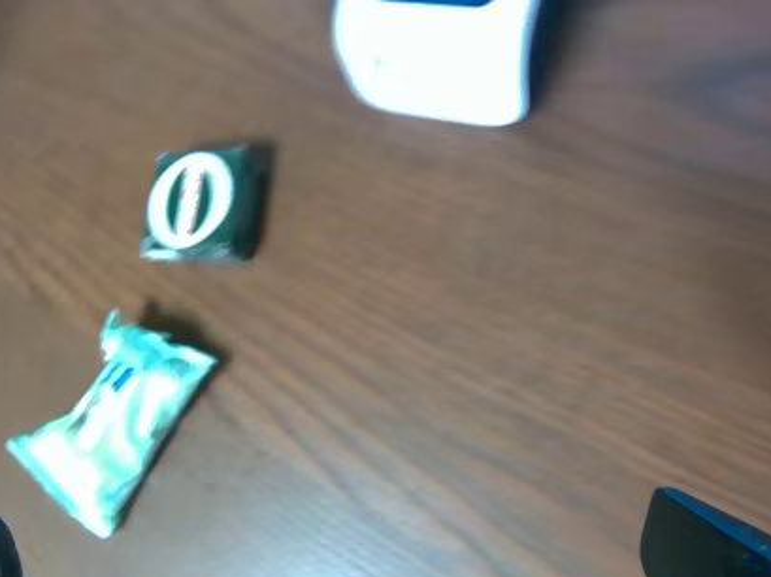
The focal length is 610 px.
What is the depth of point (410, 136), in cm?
32.3
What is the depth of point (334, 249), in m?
0.33
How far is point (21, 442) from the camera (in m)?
0.37
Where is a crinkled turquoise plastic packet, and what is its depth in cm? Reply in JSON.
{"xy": [87, 453], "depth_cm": 33.8}
